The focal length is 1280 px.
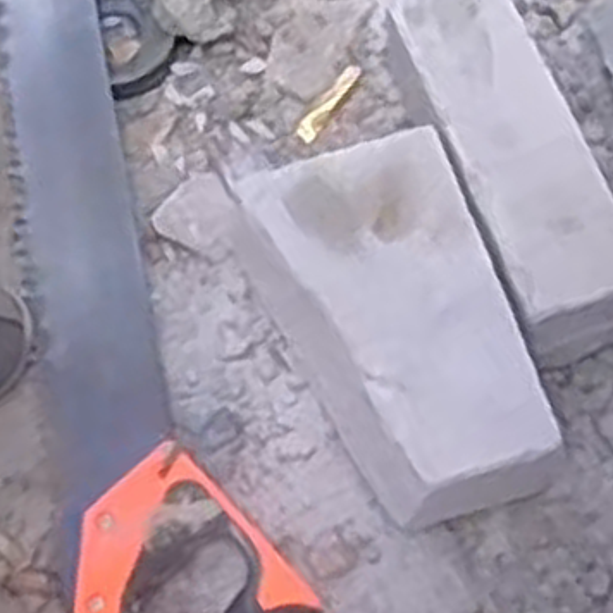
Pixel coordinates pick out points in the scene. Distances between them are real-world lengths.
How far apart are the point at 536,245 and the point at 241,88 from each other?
0.775 ft

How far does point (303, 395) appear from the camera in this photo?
2.412 ft

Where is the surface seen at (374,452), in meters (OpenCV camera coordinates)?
(0.035, 0.075, 0.677)

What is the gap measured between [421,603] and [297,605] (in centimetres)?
7.0

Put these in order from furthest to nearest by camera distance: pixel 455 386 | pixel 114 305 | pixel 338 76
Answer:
pixel 338 76 > pixel 114 305 > pixel 455 386

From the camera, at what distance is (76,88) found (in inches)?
31.45

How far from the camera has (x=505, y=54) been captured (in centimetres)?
73.6

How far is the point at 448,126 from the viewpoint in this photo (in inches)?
28.60

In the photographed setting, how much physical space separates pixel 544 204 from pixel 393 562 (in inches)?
8.26

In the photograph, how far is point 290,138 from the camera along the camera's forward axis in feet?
2.65

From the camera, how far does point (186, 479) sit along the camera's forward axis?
694 millimetres

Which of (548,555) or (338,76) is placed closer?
(548,555)

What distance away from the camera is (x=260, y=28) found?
0.84 meters

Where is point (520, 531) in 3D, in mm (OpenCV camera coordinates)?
(116, 121, 706)

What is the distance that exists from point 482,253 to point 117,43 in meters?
0.29

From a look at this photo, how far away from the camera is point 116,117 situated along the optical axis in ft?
2.60

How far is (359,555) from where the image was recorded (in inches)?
27.61

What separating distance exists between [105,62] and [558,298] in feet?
1.07

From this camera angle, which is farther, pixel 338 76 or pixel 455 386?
pixel 338 76

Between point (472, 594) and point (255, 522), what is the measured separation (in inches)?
4.79

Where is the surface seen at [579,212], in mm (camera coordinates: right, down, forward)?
(147, -51, 695)

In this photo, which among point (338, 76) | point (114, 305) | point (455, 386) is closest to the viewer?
point (455, 386)
